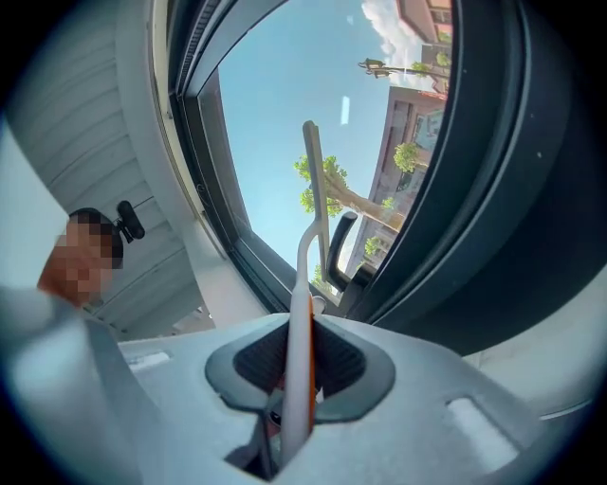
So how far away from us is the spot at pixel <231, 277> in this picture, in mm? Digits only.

701

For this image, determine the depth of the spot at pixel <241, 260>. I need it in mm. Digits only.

710

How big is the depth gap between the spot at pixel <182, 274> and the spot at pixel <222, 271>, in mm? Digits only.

794

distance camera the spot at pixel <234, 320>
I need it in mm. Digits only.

549

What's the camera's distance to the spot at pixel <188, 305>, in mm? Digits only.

1704

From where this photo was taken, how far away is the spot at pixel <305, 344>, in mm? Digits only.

80

